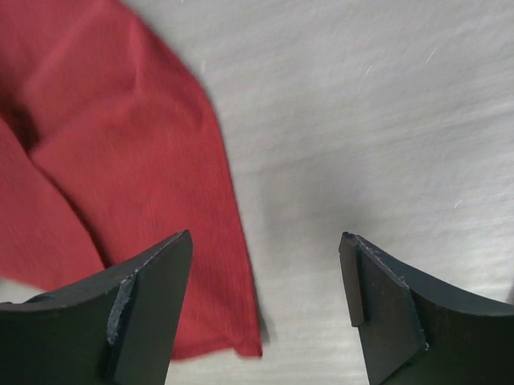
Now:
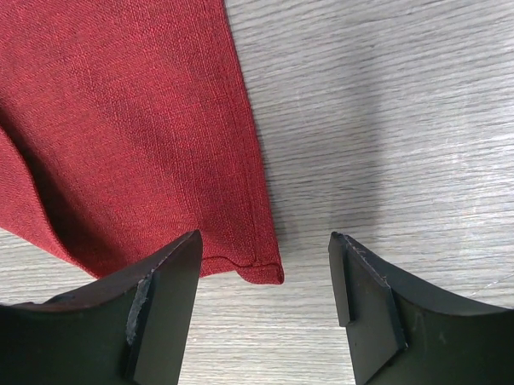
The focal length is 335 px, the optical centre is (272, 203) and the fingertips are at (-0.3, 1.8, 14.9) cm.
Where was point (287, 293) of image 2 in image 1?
[268, 370]
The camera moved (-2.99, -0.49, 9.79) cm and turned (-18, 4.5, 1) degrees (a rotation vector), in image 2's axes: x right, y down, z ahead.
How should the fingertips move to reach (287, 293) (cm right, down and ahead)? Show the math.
Same point in image 1: (268, 370)
Lens distortion: small
Without the rotation = (268, 370) rotated by (18, -4.5, -1) degrees = (245, 254)
Shift in x = 245 - 287 = -42 px
Pixels from centre = 245 - 272 = -27 px
Depth = (focal length × move right - pixels from centre × move ahead) / shift = (335 × (-2.99) - (-27) × 9.79) / (-42) = (-1001.65 - (-264.33)) / (-42) = -737.32 / (-42) = 17.6 cm
Right of the camera = (x - centre x) × depth / focal length = (287 - 272) × 17.6 / 335 = 0.8 cm
Down from the camera = (y - centre y) × depth / focal length = (293 - 203) × 17.6 / 335 = 4.7 cm
Offset = (right, down, depth) - fingertips = (0.8, 4.7, 17.6) - (-0.3, 1.8, 14.9) = (1.1, 2.9, 2.7) cm
Is that point where the fingertips would close? no
